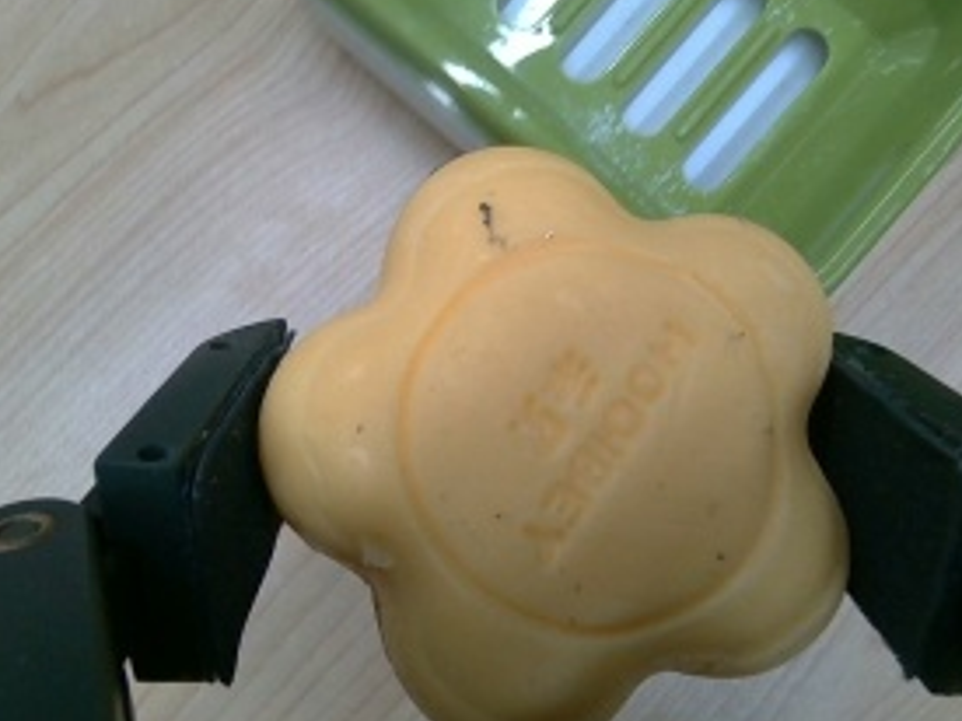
- Should the dish at 921,50 go left or right if it is to be horizontally centred in this photo?
= left
- The dish at 921,50 is fixed in place. Closer to the camera or farther from it: which way does the soap have to go to reach it?
= farther
- To get to the soap, what vertical direction in the photo does the dish at 921,50 need to move in?
= down
- If the dish at 921,50 were picked up and set down at the soap, which way would it have moved across the image: left or right?
= left
- Is the soap broader than 2.3 centimeters? True or false?
= true
